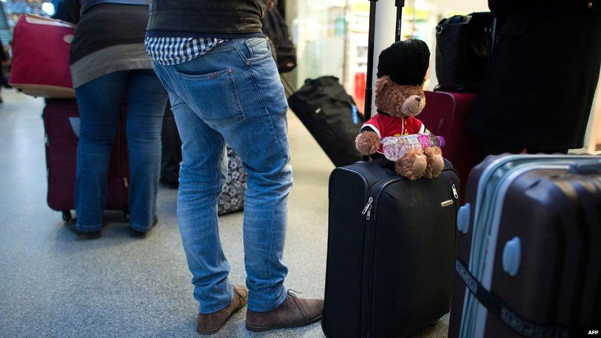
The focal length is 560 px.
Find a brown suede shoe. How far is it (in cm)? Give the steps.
Position in the image: (286, 314)
Edges: (246, 324), (322, 306)
Apparent size = sqrt((322 - 246)^2 + (324 - 306)^2) = 78 px
Physical size ≈ 27.5 cm
Depth = focal length * physical size / apparent size = 560 * 27.5 / 78 = 197.4 cm
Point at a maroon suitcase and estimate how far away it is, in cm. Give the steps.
Position in the image: (66, 159)
Edges: (45, 106), (125, 213)
Apparent size = sqrt((125 - 45)^2 + (213 - 106)^2) = 134 px
Physical size ≈ 67.5 cm
Depth = focal length * physical size / apparent size = 560 * 67.5 / 134 = 282.1 cm
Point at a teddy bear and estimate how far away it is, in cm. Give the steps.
Position in the image: (401, 108)
Edges: (398, 42), (404, 176)
Apparent size = sqrt((404 - 398)^2 + (176 - 42)^2) = 134 px
Physical size ≈ 41.7 cm
Depth = focal length * physical size / apparent size = 560 * 41.7 / 134 = 174.3 cm
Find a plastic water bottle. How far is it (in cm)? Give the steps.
Position in the image: (409, 143)
Edges: (382, 149), (444, 138)
Apparent size = sqrt((444 - 382)^2 + (149 - 138)^2) = 63 px
Physical size ≈ 19.3 cm
Depth = focal length * physical size / apparent size = 560 * 19.3 / 63 = 171.6 cm
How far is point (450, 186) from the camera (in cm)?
177.6
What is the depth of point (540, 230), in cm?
123.0
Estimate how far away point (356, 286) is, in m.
1.733
